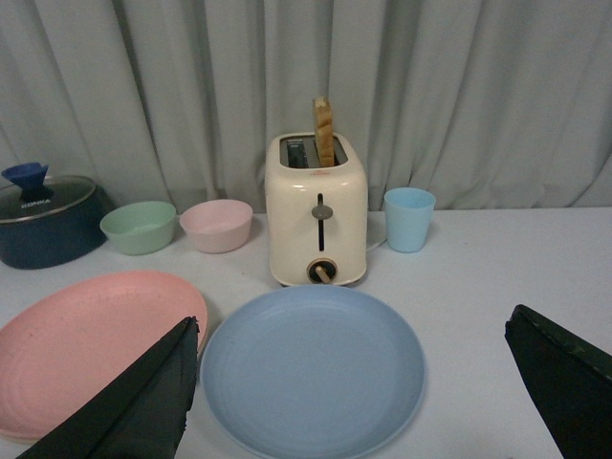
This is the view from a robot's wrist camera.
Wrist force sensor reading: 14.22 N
**Question:** Order the spot at column 370, row 326 and the spot at column 429, row 153 by distance to the camera: which is closest?
**Answer:** the spot at column 370, row 326

**Question:** Which one is closer to the lens, the pink plate @ column 87, row 338 or the spot at column 447, row 295, in this image?
**Answer:** The closer one is the pink plate @ column 87, row 338.

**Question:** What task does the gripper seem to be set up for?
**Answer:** Probably handling bread at the toaster

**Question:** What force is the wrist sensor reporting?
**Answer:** 14.22 N

**Question:** If I'm looking through this camera, how far away is the blue plate @ column 313, row 374?
**Answer:** The camera is 40.2 cm from the blue plate @ column 313, row 374.

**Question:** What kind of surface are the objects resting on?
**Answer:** They are on a white tabletop in front of a grey curtain.

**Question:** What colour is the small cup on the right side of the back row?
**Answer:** The cup is light blue.

